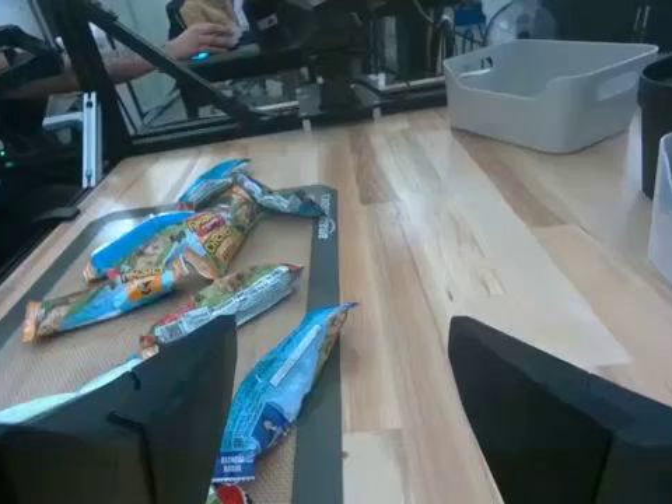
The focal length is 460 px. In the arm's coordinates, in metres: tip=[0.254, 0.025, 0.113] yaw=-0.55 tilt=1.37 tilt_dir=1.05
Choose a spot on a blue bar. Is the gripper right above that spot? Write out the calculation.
Blue bar: pixel (277, 371)
Where the gripper would land: below the image
Gap right in the image ≈ -0.040 m
Gap up in the image ≈ 0.100 m
Image right, in the arm's axes = (cos(yaw), sin(yaw)) = (cos(-0.55), sin(-0.55)) = (0.853, -0.523)
Image up, in the arm's axes = (-sin(yaw), cos(yaw)) = (0.523, 0.853)
Move = gap right × image right + gap up × image up = -0.040 × (0.853, -0.523) + 0.100 × (0.523, 0.853) = (0.018, 0.106) m
New position = tip + move = (0.254, 0.025) + (0.018, 0.106) = (0.272, 0.131) m
Length of the move = √(0.018² + 0.106²) = 0.108 m
Lined up (within 0.02 m)? 0.108 ≥ 0.02, so no
